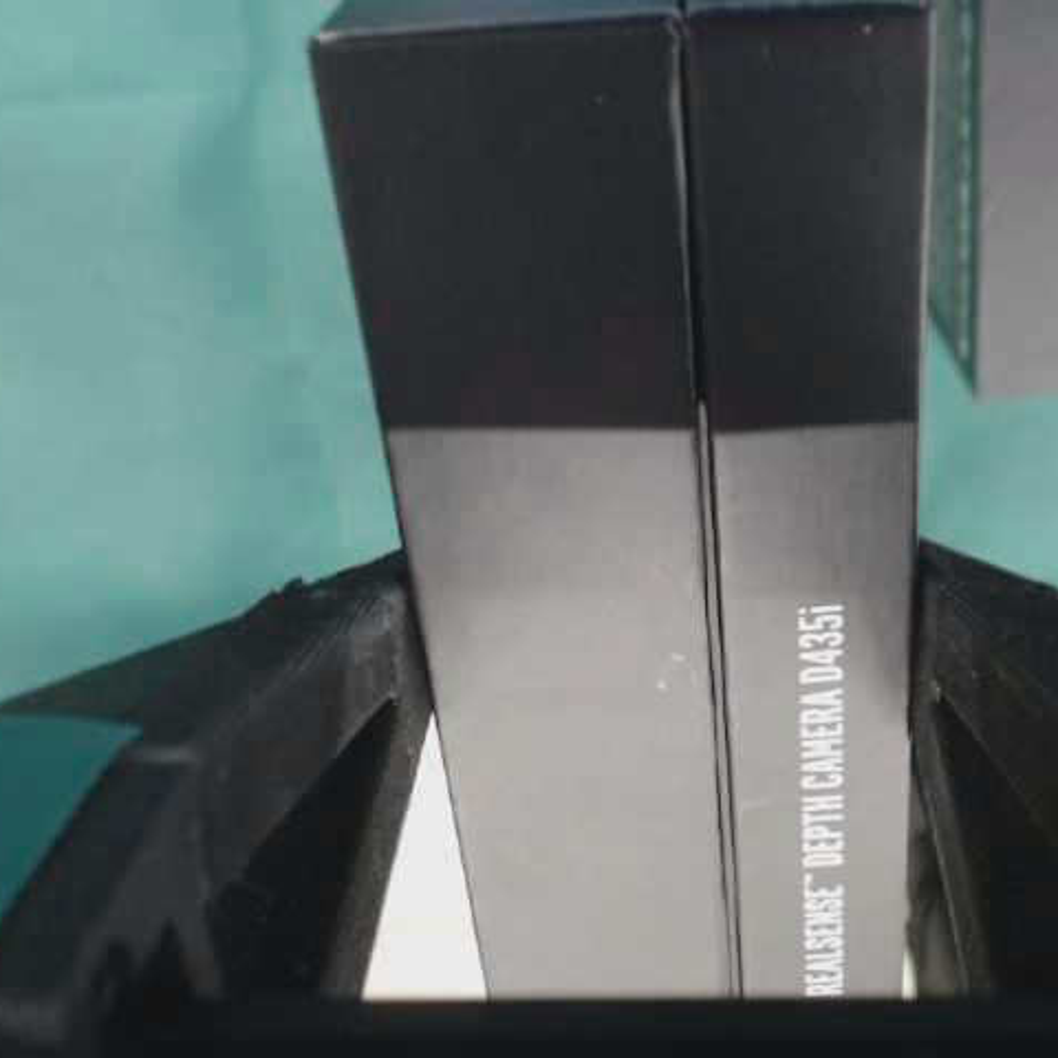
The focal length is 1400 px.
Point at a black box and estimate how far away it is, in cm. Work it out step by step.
Location: (631, 441)
Opposite edges: (397, 499), (918, 499)
Span in pixels = 918 - 397 = 521 px
Actual span ≈ 5.2 cm
Distance from the camera = focal length · actual span / span in pixels = 1400 · 5.2 / 521 = 14.0 cm
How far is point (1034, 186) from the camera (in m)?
0.339
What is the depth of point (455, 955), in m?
0.575
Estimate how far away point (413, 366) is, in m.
0.134
